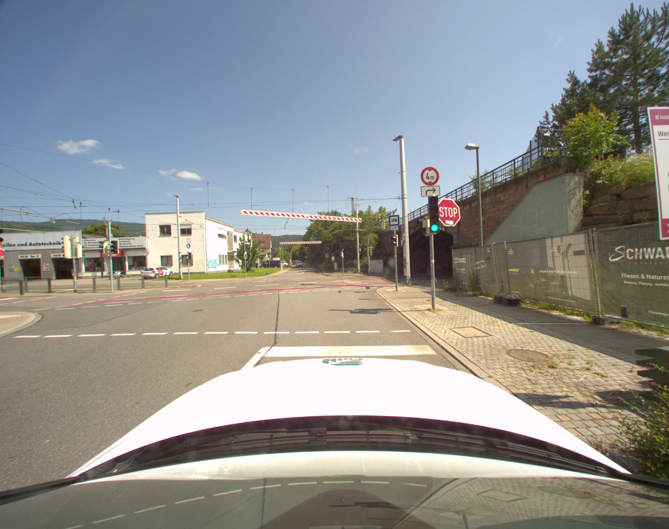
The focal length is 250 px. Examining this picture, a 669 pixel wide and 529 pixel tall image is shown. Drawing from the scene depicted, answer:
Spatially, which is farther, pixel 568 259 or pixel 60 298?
pixel 60 298

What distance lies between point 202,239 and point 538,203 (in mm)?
36770

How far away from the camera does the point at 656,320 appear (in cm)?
435

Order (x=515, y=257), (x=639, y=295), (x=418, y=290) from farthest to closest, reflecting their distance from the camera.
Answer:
1. (x=418, y=290)
2. (x=515, y=257)
3. (x=639, y=295)

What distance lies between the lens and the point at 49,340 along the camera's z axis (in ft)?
17.5

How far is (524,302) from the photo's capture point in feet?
26.2

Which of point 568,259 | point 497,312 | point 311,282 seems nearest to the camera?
point 568,259

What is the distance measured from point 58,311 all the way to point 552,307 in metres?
16.3

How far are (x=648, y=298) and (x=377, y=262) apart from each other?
29.6 m

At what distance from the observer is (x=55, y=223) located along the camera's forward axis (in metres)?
16.6

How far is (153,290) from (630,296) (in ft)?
69.6

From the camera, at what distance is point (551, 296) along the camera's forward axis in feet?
21.5

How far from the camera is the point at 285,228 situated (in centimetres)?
2522

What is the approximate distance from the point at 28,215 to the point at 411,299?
32.1 metres

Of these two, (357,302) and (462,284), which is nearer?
(357,302)

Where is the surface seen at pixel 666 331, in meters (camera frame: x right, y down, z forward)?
(5.87, 1.21, 4.49)

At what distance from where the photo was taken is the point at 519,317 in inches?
245

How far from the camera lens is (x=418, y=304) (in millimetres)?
9076

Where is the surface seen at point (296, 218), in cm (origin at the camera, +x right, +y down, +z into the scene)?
(-241, -250, 1429)

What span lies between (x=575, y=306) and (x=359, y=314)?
526 centimetres

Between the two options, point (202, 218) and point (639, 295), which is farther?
point (202, 218)

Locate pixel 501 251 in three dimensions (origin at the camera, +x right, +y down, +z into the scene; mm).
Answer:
(5444, -390, 8387)

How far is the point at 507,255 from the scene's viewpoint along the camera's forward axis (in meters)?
8.12
